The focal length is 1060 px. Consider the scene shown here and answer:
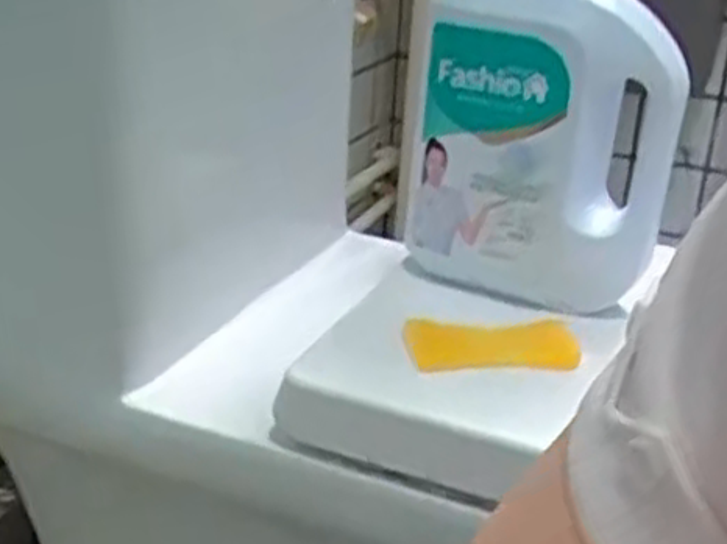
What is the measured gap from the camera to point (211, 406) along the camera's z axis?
704mm

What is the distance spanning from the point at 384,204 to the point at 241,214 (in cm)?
33.1

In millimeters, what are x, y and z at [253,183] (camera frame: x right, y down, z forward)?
(-122, -98, 1175)

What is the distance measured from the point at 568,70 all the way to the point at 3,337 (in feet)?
2.477

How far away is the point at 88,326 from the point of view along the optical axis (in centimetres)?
120.4

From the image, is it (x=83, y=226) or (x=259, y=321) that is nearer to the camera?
(x=259, y=321)

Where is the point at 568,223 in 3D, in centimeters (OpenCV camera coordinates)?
(13.4, -3.2, 71.0)

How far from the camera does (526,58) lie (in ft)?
2.231

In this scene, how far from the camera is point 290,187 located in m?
1.223

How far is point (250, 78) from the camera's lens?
1008 mm

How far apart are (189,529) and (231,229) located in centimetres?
53.1

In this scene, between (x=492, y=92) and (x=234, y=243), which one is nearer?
(x=492, y=92)

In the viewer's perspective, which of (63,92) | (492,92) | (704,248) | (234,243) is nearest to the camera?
(704,248)

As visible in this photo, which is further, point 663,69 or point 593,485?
point 663,69

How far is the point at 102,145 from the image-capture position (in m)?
0.996

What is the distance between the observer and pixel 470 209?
736 millimetres

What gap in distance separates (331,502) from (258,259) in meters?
0.662

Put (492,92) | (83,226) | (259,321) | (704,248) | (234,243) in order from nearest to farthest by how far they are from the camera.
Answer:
(704,248), (492,92), (259,321), (83,226), (234,243)

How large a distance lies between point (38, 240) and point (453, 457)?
636 mm

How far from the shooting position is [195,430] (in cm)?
67.2

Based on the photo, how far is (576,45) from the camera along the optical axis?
675 millimetres

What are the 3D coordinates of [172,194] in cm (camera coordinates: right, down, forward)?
(-20.1, -8.2, 111.0)

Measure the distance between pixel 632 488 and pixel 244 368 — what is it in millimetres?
515
